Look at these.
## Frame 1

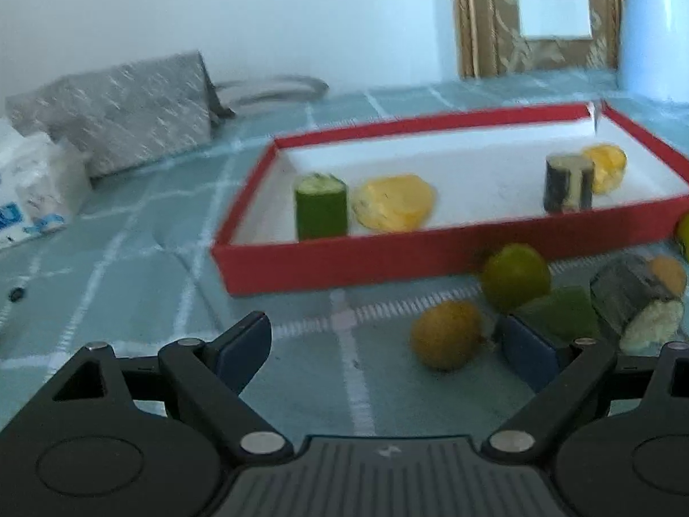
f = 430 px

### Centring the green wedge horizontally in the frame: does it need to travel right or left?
Left

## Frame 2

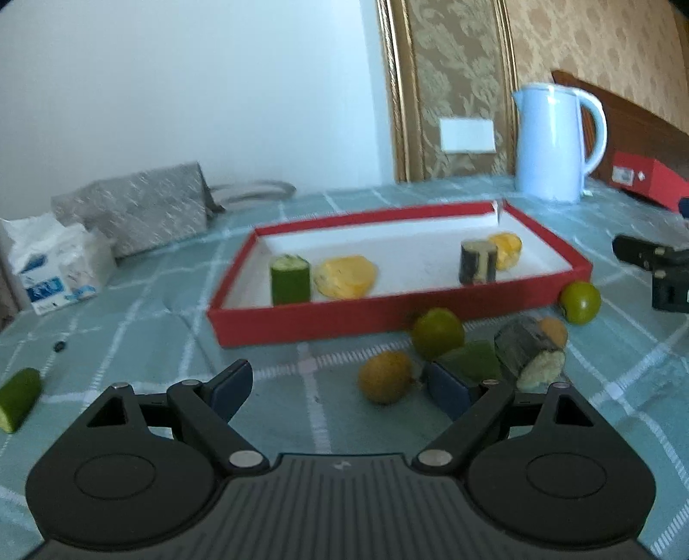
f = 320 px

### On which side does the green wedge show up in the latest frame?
Right

